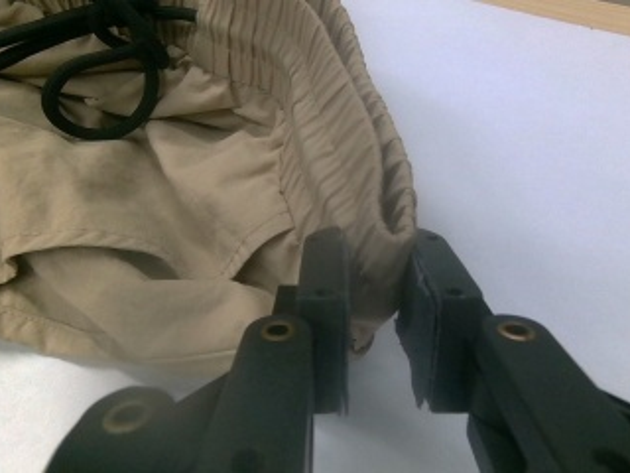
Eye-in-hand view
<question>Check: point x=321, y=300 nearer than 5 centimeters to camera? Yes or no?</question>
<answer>No</answer>
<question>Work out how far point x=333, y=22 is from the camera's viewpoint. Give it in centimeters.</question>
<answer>That's 17 centimeters.</answer>
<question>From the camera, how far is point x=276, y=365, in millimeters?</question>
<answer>It's 63 millimeters away.</answer>
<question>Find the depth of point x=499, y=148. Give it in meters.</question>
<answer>Roughly 0.20 meters from the viewpoint.</answer>
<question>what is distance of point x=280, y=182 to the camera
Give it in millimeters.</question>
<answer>168 millimeters from the camera.</answer>
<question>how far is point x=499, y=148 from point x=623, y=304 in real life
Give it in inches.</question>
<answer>That's roughly 4 inches.</answer>
